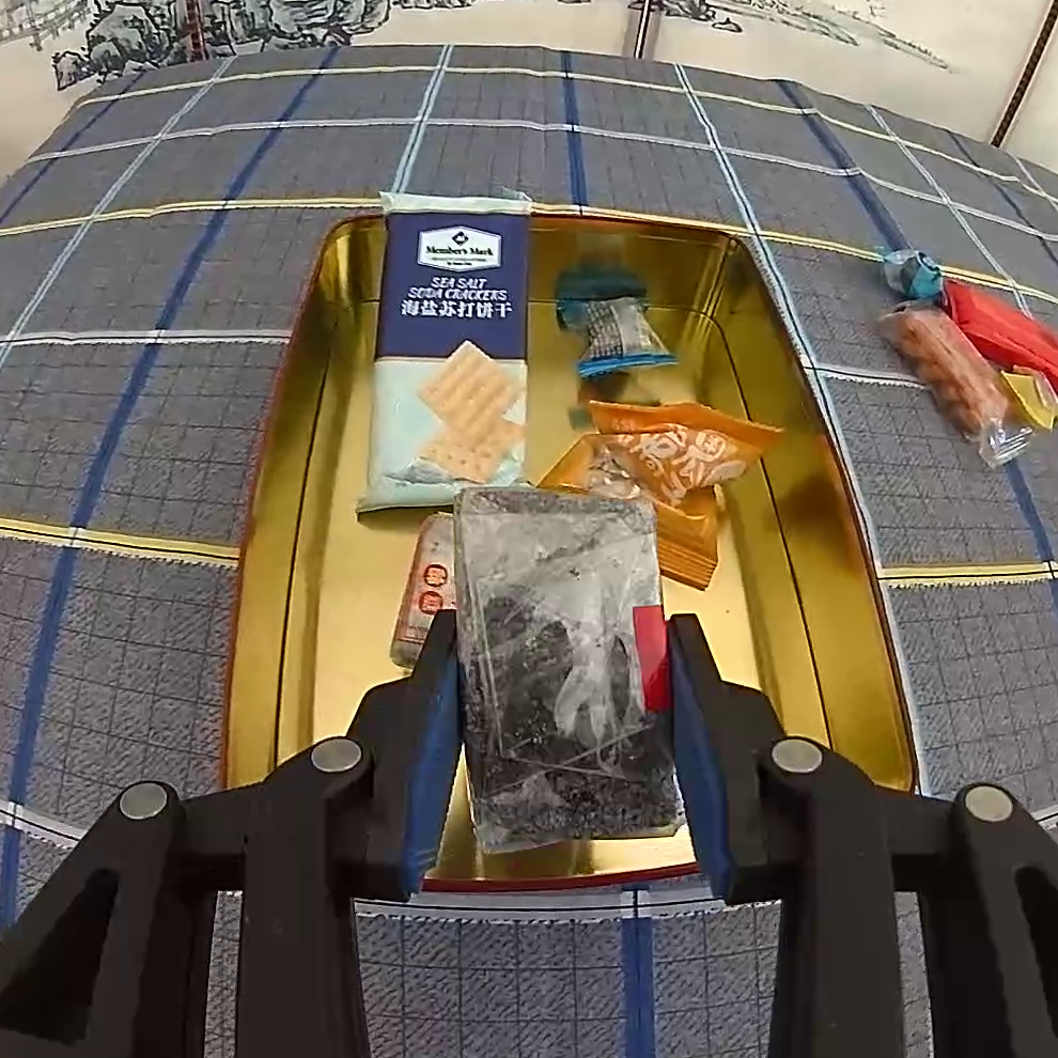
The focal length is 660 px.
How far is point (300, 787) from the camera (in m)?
0.070
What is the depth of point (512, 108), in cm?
42.5
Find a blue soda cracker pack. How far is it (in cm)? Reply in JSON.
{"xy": [451, 314], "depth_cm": 22.8}
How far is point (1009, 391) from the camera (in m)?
0.286
